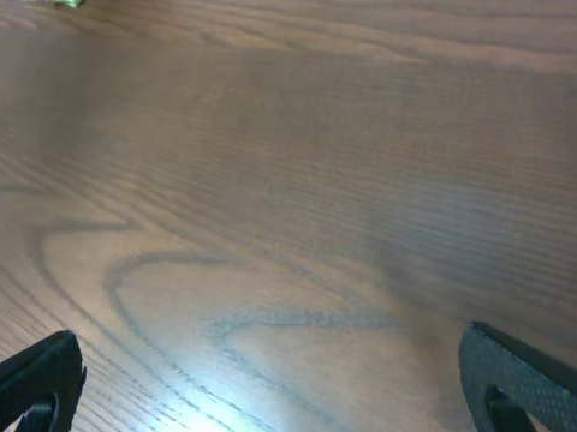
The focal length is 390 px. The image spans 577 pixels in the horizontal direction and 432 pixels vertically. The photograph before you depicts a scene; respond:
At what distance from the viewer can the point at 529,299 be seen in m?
0.211

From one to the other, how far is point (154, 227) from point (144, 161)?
63mm

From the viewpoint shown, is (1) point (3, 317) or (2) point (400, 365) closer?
(2) point (400, 365)

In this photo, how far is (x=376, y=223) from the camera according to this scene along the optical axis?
9.72 inches

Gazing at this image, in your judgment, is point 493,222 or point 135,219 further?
point 135,219

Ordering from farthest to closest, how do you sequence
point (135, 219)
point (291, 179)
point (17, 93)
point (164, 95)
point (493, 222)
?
point (17, 93) > point (164, 95) > point (135, 219) > point (291, 179) > point (493, 222)

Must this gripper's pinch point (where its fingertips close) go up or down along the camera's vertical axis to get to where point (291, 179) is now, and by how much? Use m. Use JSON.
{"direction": "up", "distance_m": 0.060}

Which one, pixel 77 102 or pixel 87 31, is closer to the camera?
pixel 77 102

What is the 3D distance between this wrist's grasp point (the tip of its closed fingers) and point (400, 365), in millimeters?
144

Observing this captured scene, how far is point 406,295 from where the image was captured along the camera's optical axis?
0.227 meters

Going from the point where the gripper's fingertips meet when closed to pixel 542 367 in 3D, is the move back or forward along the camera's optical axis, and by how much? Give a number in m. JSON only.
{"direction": "back", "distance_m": 0.022}

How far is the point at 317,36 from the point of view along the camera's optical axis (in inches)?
12.56

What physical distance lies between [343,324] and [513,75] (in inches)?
7.68

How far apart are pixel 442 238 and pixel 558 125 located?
0.320ft

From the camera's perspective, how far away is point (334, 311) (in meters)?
0.233

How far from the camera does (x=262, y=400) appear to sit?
224 mm

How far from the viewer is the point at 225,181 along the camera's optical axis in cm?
28.8

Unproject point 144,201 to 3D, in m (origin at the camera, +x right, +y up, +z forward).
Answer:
(-0.114, 0.012, 0.301)

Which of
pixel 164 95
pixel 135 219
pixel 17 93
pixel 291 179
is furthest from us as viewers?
pixel 17 93

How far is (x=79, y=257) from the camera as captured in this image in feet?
0.974

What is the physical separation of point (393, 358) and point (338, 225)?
85 millimetres

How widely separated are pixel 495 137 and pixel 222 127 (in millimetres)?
191

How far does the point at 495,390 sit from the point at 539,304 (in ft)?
0.497

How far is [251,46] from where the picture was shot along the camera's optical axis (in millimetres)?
335

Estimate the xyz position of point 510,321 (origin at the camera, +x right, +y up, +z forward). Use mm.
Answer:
(114, -54, 209)

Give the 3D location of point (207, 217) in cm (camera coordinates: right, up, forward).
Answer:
(-5.9, -0.1, 28.1)

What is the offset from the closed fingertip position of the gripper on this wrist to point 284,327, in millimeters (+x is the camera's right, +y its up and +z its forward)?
(4, -33, 142)
